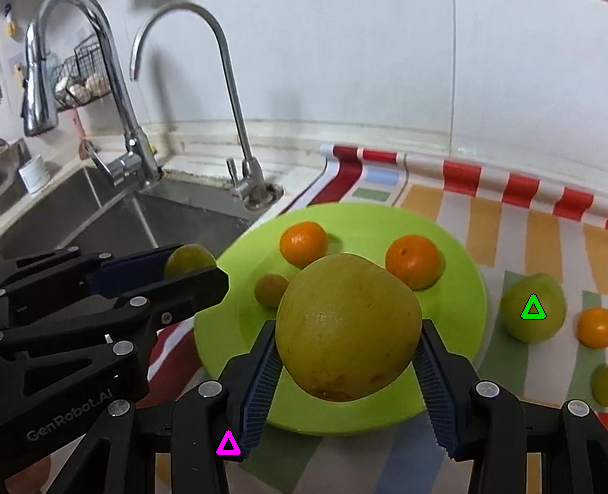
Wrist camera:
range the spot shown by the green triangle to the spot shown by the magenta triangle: 19 centimetres
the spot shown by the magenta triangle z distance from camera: 7 centimetres
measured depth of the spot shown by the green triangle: 16 centimetres
